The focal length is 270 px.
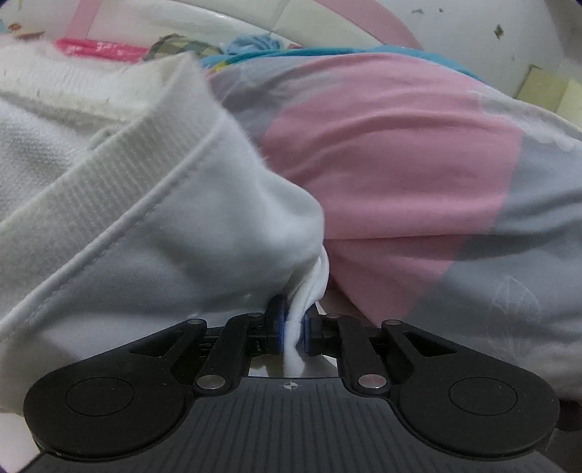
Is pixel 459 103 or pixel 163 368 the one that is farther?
pixel 459 103

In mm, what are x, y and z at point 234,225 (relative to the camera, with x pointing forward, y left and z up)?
(98, 22, 5)

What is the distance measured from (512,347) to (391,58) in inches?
9.07

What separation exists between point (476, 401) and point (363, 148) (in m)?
0.16

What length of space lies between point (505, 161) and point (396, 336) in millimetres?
126

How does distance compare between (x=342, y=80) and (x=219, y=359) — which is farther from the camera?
(x=342, y=80)

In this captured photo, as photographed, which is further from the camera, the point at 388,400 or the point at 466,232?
the point at 466,232

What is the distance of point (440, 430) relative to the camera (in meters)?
0.04

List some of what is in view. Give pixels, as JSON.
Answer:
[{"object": "white wall", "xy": [473, 22]}, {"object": "white garment", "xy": [152, 233]}, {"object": "ribbed band", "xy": [91, 189]}]

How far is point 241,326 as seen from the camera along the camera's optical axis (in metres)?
0.09

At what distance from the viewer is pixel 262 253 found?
10.9 centimetres

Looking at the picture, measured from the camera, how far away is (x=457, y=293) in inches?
5.84

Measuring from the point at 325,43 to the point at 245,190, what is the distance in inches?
39.96

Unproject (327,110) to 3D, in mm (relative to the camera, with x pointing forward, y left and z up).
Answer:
(190, -26, 97)

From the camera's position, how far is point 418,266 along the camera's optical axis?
0.16 m

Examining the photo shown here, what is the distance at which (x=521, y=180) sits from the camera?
0.376ft

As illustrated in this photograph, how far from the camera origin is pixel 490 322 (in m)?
0.14

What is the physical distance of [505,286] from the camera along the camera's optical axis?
0.12m
